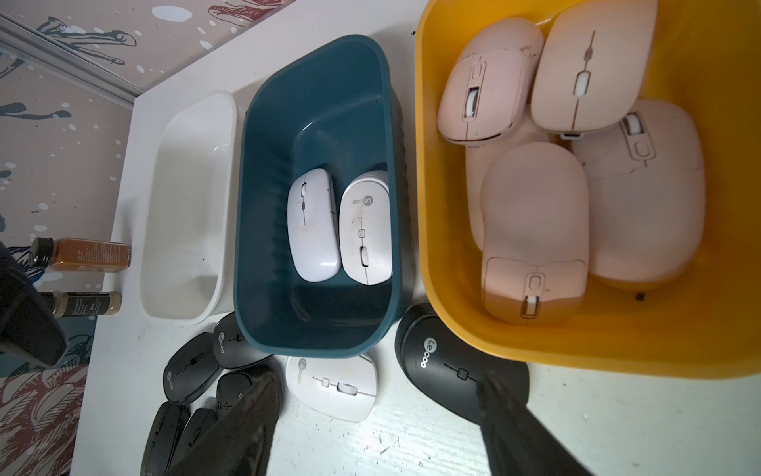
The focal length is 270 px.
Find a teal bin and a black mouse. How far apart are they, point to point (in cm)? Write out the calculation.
Teal bin: at (323, 116), depth ≈ 30.5 cm
Black mouse: at (191, 371), depth ≈ 31.7 cm
Offset across the image ≈ 32.0 cm
Depth offset = 31.7 - 30.5 = 1.2 cm
Distance = sqrt(offset across the image^2 + depth offset^2) = sqrt(32.0^2 + 1.2^2) = 32.0 cm
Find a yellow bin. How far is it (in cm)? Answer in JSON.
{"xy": [691, 333], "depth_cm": 13.9}
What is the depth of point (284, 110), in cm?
29.3
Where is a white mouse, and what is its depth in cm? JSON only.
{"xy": [334, 385], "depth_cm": 22.7}
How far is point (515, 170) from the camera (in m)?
0.16
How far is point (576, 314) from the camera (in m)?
0.18
